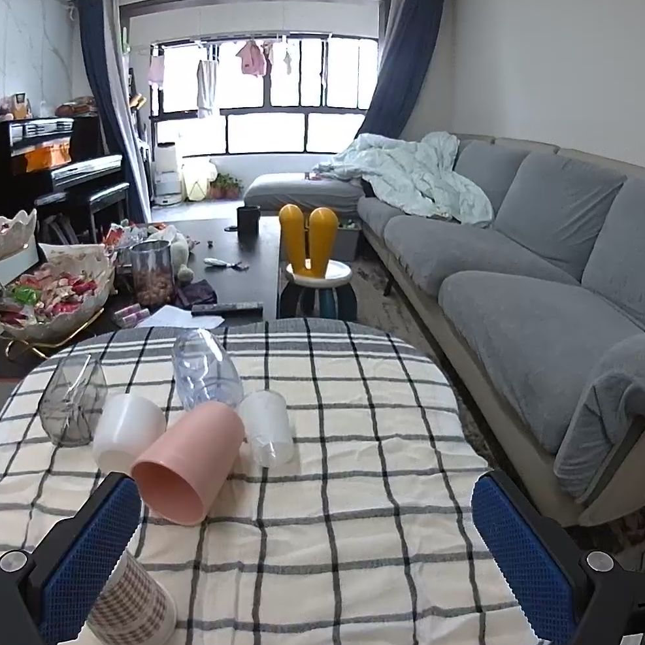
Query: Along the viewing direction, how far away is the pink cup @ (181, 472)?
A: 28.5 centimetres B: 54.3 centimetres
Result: A
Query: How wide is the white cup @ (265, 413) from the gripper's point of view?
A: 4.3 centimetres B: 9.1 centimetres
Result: A
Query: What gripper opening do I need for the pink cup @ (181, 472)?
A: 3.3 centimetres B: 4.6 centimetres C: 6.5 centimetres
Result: C
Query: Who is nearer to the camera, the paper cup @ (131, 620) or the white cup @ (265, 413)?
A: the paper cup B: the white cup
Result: A
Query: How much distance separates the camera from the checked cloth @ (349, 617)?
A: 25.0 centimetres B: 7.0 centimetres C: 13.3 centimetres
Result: A
